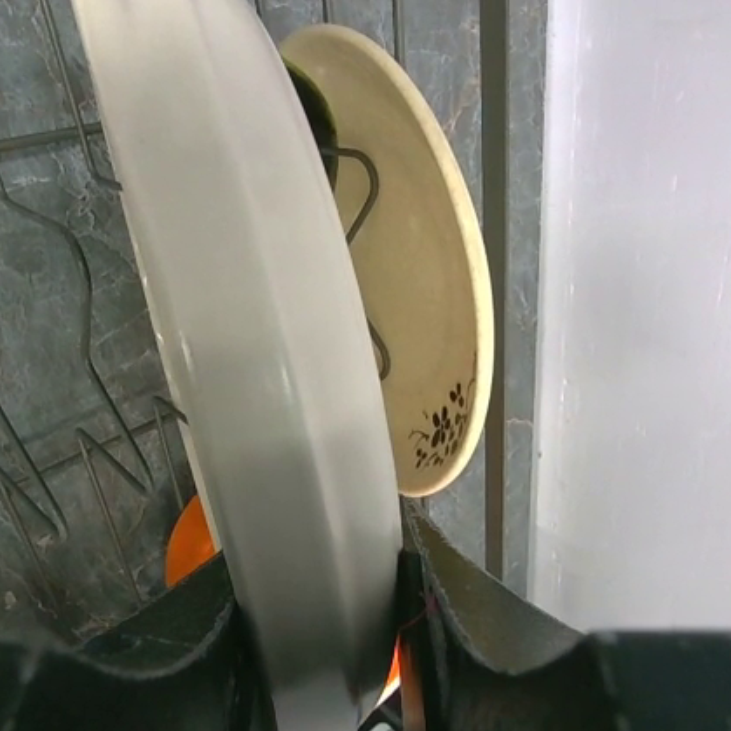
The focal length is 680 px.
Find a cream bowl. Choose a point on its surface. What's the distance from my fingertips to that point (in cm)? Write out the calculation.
Where the fingertips would meet: pixel (340, 508), depth ≈ 14.9 cm
Cream bowl: pixel (414, 288), depth ≈ 21.3 cm
Ahead = object depth - fingertip depth = 21.3 - 14.9 = 6.4 cm
Right of the fingertips ≈ 2.2 cm
Down from the fingertips ≈ -5.9 cm
Distance = √(ahead² + right² + down²) = √(6.4² + 2.2² + (-5.9)²) = 9.0 cm
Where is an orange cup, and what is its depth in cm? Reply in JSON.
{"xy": [192, 543], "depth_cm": 27.8}
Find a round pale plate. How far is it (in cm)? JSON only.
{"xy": [248, 342], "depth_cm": 8.5}
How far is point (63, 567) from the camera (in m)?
0.286
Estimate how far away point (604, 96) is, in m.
0.394
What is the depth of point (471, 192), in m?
0.375
